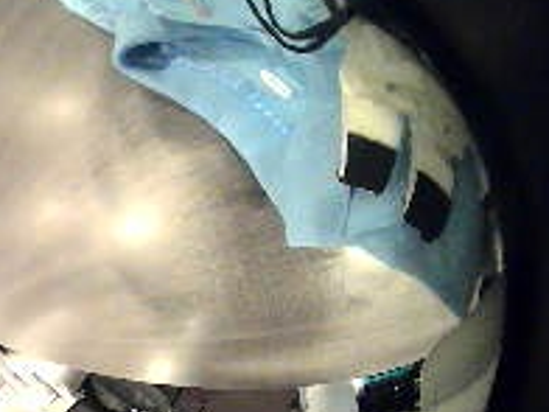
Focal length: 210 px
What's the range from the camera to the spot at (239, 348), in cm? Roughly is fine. 20 centimeters
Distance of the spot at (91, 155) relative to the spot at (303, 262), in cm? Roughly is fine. 20 centimeters
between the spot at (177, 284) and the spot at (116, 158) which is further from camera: the spot at (177, 284)
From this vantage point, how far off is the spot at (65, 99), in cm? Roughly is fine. 12 centimeters
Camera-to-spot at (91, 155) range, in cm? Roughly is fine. 14 centimeters
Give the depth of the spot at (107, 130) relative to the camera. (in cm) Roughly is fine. 14 centimeters
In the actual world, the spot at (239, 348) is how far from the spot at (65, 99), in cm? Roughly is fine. 30 centimeters
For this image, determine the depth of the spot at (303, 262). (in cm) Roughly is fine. 18 centimeters
